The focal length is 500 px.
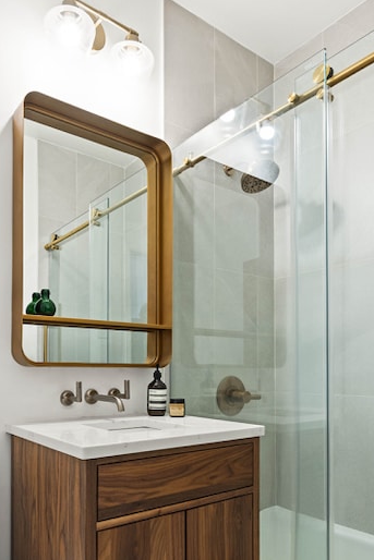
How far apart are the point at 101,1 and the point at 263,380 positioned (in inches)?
62.4

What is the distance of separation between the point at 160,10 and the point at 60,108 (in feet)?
2.59

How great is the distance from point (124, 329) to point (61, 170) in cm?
62

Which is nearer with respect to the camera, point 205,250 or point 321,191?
point 321,191

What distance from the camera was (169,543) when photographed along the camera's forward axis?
1.26 meters

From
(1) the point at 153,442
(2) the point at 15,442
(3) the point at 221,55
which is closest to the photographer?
(1) the point at 153,442

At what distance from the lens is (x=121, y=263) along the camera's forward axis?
1.95 m

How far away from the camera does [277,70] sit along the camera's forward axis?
2.79 m

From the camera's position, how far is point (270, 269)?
6.12 ft

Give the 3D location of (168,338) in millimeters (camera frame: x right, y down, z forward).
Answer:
(-77, 241, 1995)

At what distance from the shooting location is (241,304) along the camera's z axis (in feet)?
6.43

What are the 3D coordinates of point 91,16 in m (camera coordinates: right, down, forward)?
(-0.36, -0.95, 1.95)

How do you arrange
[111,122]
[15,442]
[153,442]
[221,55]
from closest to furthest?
[153,442] < [15,442] < [111,122] < [221,55]

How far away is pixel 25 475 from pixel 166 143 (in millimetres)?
1383

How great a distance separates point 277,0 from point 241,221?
1.07 meters

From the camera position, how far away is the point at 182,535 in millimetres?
1290

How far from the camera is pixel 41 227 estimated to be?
5.68 ft

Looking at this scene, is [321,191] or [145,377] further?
[145,377]

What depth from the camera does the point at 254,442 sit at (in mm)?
1544

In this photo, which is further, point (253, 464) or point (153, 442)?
point (253, 464)

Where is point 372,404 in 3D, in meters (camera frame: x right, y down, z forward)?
(0.63, 0.43, 1.70)

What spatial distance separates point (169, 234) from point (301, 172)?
22.4 inches

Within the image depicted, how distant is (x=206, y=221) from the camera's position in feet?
6.91
